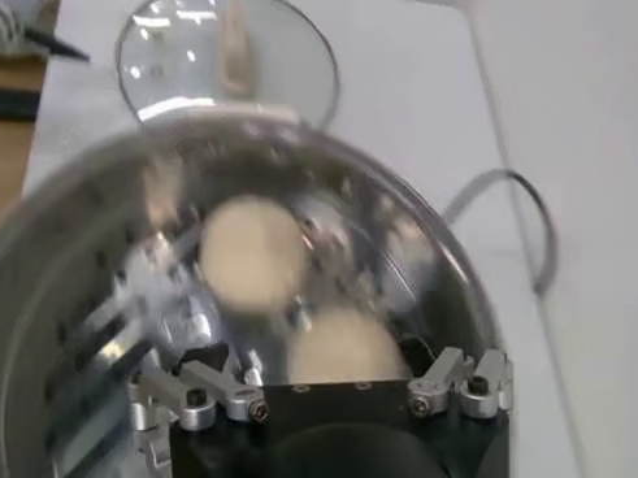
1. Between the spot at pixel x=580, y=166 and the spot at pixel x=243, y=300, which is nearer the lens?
the spot at pixel x=243, y=300
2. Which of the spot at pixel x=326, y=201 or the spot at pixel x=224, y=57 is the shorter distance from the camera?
the spot at pixel x=326, y=201
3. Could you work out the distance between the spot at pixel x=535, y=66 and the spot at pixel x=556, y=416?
42.5 centimeters
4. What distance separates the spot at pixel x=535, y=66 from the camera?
56.0 centimeters
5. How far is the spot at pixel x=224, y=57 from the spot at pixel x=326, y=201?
29.7 centimeters
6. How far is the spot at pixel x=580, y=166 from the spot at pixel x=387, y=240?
32.5 centimeters
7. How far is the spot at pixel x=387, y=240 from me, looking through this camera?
29.9 centimeters
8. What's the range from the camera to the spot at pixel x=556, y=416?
49.6 centimeters
